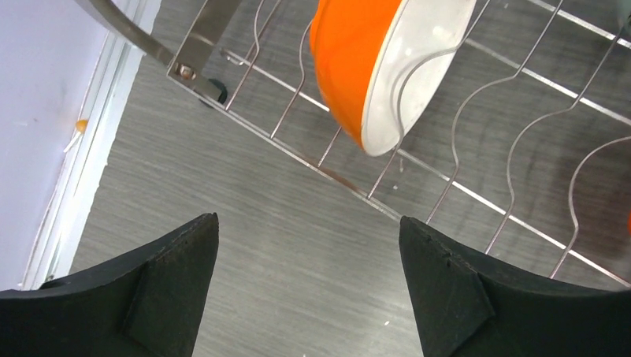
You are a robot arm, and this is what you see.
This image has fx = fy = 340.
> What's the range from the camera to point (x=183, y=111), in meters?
That's 0.291 m.
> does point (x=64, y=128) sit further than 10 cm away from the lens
yes
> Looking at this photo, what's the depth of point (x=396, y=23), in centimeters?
Estimated at 12.5 cm.
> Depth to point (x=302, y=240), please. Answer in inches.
Around 10.5 in.
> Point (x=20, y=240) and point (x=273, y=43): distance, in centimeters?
I get 30.5 cm.
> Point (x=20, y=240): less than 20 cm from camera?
no
